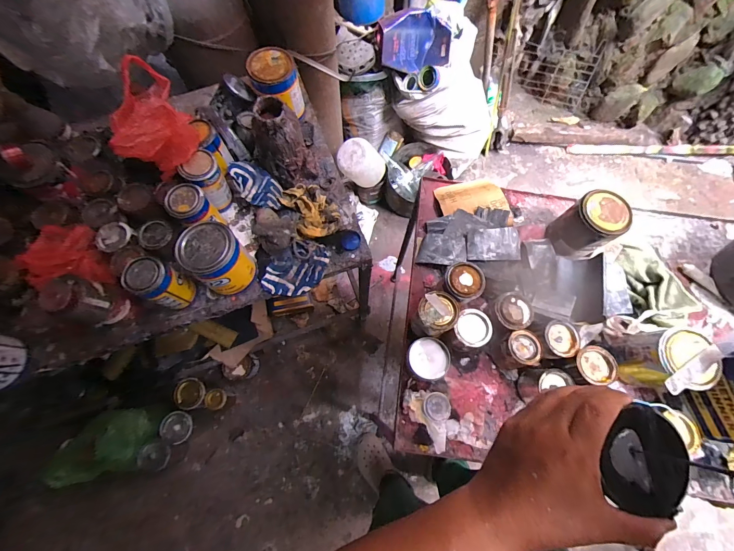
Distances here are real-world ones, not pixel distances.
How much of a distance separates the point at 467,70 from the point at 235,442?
1705mm

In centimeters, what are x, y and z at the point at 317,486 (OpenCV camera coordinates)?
(-18.3, 78.4, 122.9)

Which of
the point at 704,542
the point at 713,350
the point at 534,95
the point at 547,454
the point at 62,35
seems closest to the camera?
the point at 547,454

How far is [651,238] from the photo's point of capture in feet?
2.62

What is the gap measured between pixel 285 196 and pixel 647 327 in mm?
818

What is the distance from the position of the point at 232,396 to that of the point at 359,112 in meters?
1.26

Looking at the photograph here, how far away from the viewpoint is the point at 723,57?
1445 mm

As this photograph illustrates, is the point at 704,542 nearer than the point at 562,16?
Yes

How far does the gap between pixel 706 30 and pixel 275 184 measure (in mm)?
1976

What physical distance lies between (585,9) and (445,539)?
2112mm

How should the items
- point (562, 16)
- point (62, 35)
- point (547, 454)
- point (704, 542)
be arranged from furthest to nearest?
point (562, 16) → point (704, 542) → point (62, 35) → point (547, 454)

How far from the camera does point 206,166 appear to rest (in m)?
0.67

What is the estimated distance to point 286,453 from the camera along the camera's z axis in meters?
1.28

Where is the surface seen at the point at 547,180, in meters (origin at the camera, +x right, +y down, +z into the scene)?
(0.917, -0.483, 1.677)

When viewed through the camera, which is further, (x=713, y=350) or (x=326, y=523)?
(x=326, y=523)

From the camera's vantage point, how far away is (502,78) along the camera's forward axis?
1513 mm

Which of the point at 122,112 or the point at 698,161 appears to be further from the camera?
the point at 698,161

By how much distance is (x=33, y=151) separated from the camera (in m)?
0.65

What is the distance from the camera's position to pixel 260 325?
1251 mm

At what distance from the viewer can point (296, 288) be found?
2.325ft

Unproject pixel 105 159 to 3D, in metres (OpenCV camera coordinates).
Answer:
(-0.589, -0.262, 0.743)

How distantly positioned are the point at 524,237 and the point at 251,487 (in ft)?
4.23

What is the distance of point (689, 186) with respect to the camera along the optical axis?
1669 millimetres
